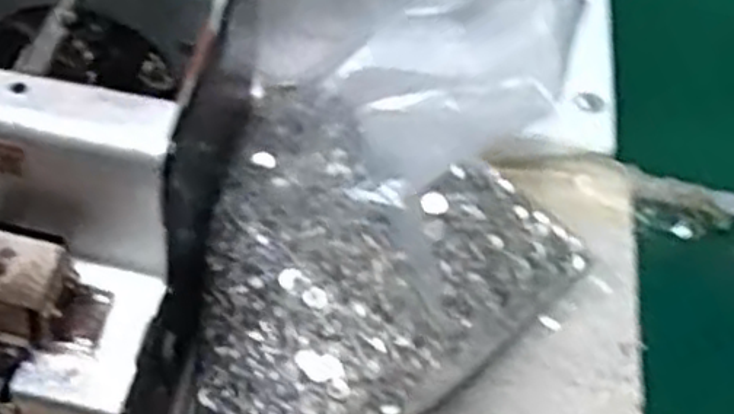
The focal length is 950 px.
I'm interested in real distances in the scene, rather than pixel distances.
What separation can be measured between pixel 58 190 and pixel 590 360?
0.246 meters

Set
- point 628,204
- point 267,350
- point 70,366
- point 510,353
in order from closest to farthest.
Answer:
point 70,366, point 267,350, point 510,353, point 628,204

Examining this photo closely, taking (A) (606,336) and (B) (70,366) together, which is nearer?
(B) (70,366)

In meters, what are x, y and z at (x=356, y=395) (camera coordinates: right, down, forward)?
(-0.005, 0.069, 0.350)

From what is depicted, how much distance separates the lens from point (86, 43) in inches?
14.69

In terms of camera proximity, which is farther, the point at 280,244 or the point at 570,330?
the point at 570,330

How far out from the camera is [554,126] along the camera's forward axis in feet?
1.687

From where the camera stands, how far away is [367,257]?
360mm

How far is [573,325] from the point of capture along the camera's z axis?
1.468 feet

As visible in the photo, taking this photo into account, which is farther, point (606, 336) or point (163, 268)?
point (606, 336)

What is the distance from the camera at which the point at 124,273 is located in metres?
0.327

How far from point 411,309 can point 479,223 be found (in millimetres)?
54

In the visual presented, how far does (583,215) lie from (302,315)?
195 millimetres

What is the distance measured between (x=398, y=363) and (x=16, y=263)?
0.141m

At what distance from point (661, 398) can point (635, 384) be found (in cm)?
1.2

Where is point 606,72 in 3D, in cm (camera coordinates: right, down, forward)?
(12.4, -7.1, 52.9)

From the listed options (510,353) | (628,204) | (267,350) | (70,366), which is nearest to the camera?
(70,366)

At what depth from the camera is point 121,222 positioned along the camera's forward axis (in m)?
0.315

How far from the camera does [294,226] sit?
37.1cm

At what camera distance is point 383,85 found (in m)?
0.356

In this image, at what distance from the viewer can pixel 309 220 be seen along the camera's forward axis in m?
0.375

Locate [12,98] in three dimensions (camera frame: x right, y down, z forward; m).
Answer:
(-0.112, -0.035, 0.289)

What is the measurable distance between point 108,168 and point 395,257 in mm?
117
